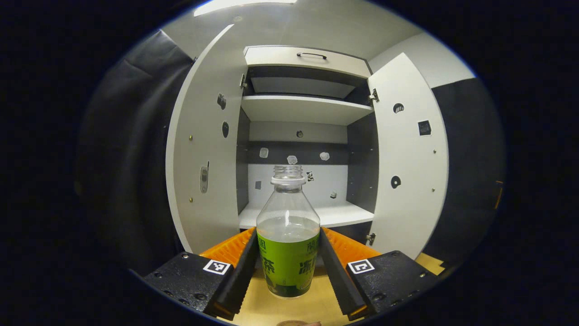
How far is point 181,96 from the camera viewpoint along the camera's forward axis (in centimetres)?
12.1

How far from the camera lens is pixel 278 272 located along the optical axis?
0.335ft

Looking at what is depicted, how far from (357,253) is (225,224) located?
0.281m

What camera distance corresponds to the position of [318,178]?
65.1 cm

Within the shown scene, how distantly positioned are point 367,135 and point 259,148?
1.476 ft

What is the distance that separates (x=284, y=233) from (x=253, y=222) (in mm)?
350

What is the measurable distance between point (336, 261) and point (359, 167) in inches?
21.58

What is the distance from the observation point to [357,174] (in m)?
0.572

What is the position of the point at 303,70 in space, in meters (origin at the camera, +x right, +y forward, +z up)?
(0.053, 0.423, 0.393)

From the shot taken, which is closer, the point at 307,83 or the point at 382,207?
the point at 382,207

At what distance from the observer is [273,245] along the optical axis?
0.336 feet

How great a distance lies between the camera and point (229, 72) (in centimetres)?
24.0

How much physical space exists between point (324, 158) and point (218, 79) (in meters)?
0.558

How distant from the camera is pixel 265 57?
378 millimetres

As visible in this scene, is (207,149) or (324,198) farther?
(324,198)

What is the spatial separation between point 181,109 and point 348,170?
67.9 cm

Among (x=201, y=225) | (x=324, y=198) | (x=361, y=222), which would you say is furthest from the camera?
(x=324, y=198)

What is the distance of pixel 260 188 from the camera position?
2.020 ft

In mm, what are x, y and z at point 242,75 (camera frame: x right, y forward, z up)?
(-140, 344, 310)

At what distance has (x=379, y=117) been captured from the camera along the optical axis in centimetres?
38.8

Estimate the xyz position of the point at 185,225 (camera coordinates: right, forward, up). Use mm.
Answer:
(-131, 133, -86)

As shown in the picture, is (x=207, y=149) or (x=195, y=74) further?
(x=207, y=149)

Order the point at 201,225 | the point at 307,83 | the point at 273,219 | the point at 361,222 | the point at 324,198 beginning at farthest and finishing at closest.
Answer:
the point at 324,198
the point at 307,83
the point at 361,222
the point at 201,225
the point at 273,219
